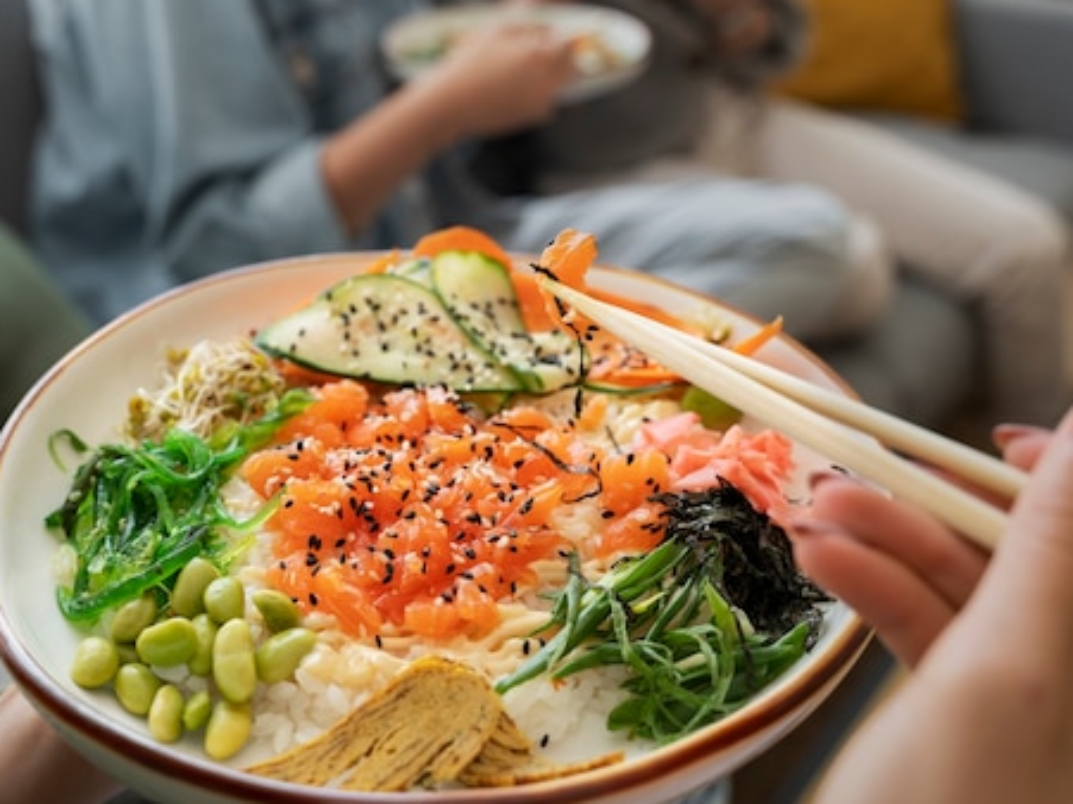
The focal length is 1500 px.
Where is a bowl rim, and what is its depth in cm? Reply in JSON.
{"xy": [372, 802], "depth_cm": 43.4}
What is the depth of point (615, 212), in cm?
127.1
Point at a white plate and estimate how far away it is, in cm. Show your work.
Position in the image: (565, 20)
Opposite edges: (384, 34), (650, 48)
Span in pixels = √((650 - 384)² + (48 - 34)²) = 266 px
Real span ≈ 22.4 cm
Distance from the camera = focal length · real span / span in pixels = 1500 · 22.4 / 266 = 126.3 cm
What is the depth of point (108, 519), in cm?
53.7
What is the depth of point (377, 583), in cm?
51.7
